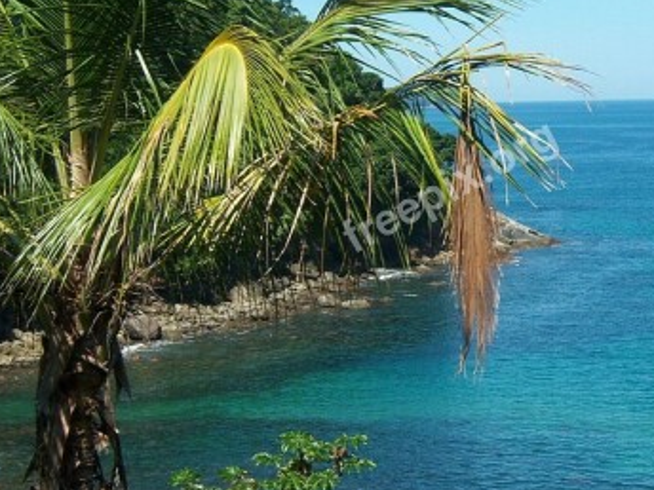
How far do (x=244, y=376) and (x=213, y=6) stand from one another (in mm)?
33122

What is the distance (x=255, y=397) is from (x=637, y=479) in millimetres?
12454

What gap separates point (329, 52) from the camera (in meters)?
6.02

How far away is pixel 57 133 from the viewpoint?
6.29 metres

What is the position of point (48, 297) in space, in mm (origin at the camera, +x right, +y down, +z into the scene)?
(-1212, 230, 6022)

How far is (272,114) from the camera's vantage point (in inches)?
191

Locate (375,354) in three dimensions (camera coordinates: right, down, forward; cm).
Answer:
(156, 348, 4222)

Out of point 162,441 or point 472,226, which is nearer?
point 472,226

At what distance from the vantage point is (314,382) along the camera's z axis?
1516 inches

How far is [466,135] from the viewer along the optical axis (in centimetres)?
510

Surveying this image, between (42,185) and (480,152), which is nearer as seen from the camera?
(480,152)

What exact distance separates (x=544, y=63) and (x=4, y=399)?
33.1 m

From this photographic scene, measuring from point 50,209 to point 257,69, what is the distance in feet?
5.36

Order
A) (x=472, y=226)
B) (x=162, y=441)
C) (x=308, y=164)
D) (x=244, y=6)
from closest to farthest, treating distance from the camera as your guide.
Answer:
1. (x=472, y=226)
2. (x=308, y=164)
3. (x=244, y=6)
4. (x=162, y=441)

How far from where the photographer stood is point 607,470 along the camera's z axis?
1126 inches

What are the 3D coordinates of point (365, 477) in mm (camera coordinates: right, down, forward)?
(858, 5069, 28869)

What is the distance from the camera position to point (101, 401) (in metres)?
6.21

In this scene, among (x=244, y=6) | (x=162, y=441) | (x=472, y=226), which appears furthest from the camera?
(x=162, y=441)

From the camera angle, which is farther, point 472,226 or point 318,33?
point 318,33

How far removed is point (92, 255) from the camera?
5.86 metres

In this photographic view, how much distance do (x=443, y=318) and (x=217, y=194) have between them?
42.6m

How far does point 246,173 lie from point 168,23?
113cm

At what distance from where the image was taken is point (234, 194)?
18.6 ft
